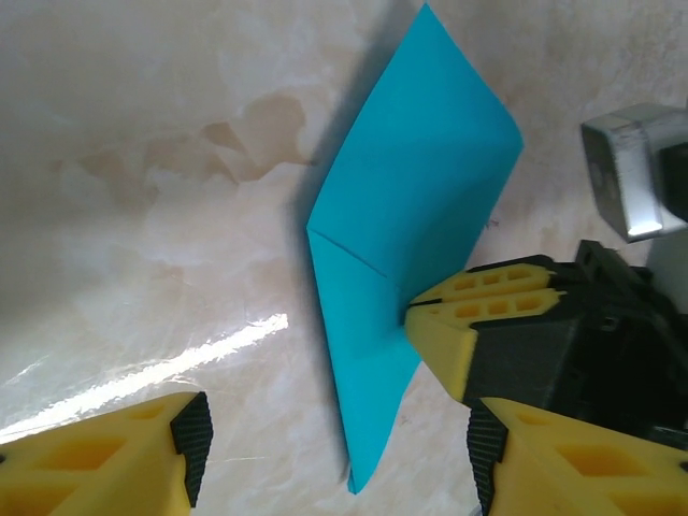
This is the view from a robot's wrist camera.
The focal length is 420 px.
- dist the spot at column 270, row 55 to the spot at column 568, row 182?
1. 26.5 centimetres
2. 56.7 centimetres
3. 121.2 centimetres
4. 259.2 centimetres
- 1
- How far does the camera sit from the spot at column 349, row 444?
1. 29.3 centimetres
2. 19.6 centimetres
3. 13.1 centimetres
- 2
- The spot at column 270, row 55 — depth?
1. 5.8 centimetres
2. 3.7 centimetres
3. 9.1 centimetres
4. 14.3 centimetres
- 4
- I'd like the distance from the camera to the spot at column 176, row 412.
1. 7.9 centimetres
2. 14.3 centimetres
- 1
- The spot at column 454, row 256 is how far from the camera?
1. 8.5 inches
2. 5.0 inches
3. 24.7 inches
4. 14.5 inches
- 1
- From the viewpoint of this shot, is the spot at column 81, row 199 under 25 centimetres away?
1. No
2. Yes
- 2
